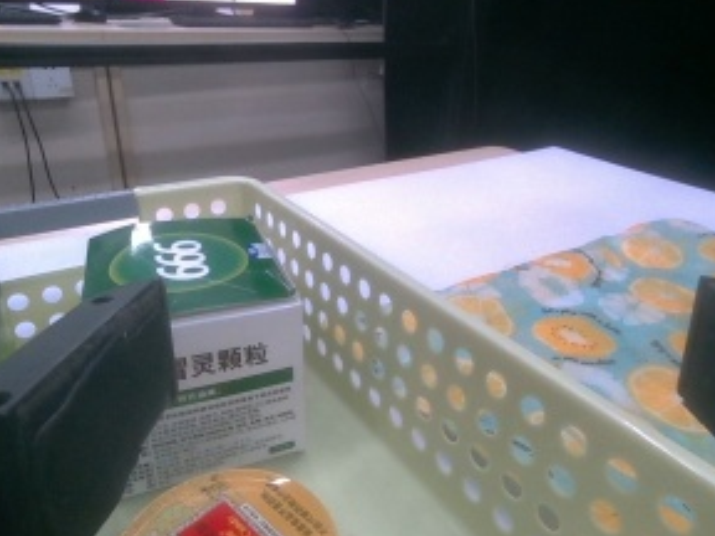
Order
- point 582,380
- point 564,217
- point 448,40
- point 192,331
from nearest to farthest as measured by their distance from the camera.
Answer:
point 192,331, point 582,380, point 564,217, point 448,40

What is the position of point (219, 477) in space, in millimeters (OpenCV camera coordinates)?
(-48, 74, 191)

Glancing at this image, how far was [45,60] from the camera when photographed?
3.489 ft

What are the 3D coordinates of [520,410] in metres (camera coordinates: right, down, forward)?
(0.051, 0.045, 0.167)

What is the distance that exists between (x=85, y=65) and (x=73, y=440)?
122.6 centimetres

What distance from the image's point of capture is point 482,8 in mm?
1424

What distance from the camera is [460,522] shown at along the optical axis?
20.2cm

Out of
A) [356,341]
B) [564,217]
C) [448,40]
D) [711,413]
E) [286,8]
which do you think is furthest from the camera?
[286,8]

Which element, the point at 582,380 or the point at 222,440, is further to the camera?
the point at 582,380

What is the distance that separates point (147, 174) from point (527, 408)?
153.1 centimetres

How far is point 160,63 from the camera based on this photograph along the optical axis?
1.141 m

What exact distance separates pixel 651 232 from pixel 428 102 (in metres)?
1.236

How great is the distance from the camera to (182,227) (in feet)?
0.826

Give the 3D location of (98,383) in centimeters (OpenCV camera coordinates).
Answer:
(-3.4, 1.5, 7.1)

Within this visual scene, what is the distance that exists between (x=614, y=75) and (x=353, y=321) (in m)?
1.073

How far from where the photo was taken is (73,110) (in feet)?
4.436

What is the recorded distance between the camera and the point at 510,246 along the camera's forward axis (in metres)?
0.437

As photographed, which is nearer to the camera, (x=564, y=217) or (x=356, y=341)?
(x=356, y=341)

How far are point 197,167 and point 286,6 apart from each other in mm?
733

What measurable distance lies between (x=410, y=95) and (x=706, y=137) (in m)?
0.855

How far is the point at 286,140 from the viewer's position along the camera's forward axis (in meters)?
1.711

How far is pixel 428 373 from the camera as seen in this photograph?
20.2 cm

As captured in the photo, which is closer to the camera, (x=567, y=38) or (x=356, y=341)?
(x=356, y=341)
